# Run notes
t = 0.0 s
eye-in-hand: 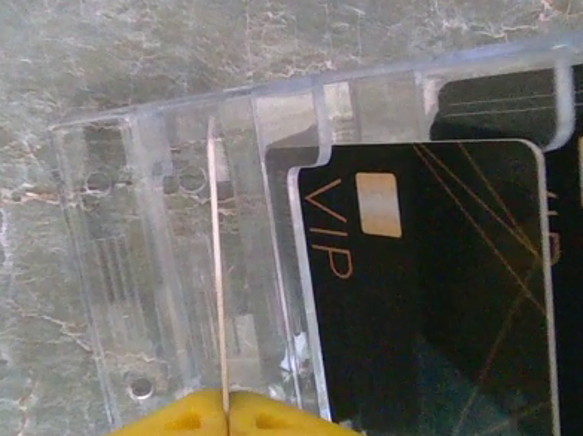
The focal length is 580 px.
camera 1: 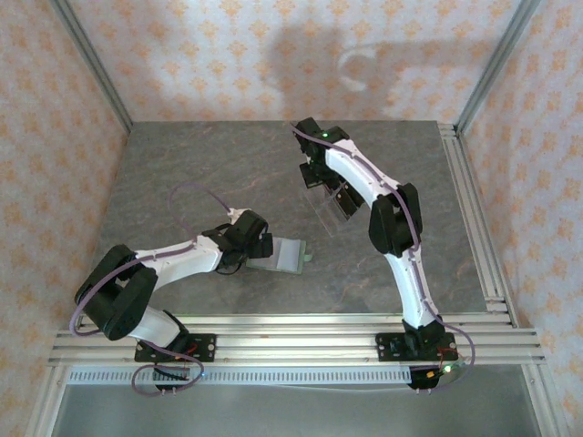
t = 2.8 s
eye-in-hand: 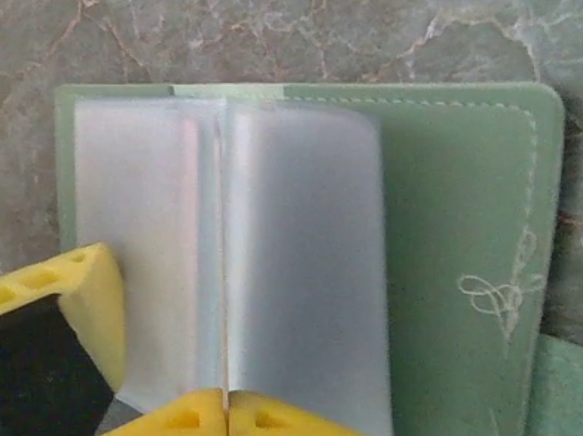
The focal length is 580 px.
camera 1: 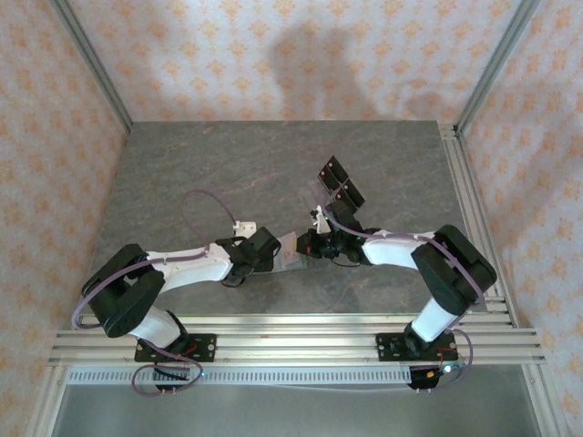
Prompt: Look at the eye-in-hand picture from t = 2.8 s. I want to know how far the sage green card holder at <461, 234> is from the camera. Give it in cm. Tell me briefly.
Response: Close to 10.8 centimeters.

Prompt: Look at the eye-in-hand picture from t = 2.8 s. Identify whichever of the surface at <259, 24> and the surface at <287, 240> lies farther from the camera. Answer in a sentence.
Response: The surface at <259, 24> is the farther one.

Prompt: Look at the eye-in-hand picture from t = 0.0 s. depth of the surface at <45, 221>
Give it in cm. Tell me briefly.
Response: About 15.4 centimeters from the camera.

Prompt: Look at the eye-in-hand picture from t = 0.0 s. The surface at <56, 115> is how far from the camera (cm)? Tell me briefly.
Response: Somewhere near 14.9 centimeters.

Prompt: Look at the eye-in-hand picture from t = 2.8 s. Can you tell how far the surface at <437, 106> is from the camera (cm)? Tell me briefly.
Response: Depth: 10.9 centimeters.

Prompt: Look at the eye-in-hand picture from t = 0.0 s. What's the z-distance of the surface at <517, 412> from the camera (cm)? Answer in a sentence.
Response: The depth is 10.7 centimeters.

